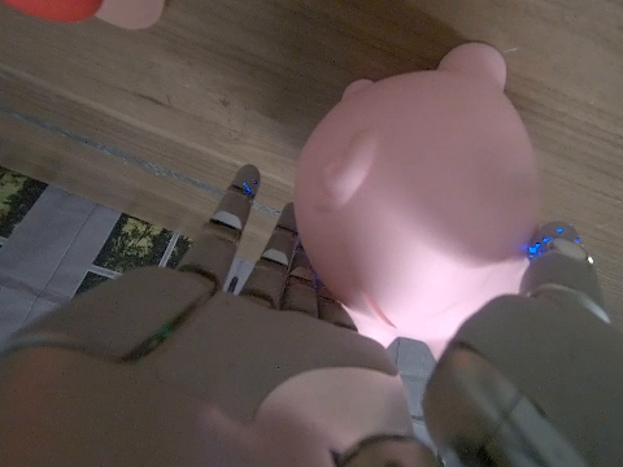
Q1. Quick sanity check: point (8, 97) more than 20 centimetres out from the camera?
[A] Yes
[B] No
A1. A

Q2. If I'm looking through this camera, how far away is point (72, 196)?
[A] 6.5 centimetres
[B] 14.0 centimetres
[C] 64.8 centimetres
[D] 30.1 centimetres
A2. C

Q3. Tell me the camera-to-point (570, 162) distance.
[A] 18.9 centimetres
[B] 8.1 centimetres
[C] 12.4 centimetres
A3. C

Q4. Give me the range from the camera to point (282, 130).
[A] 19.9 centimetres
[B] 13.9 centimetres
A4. A

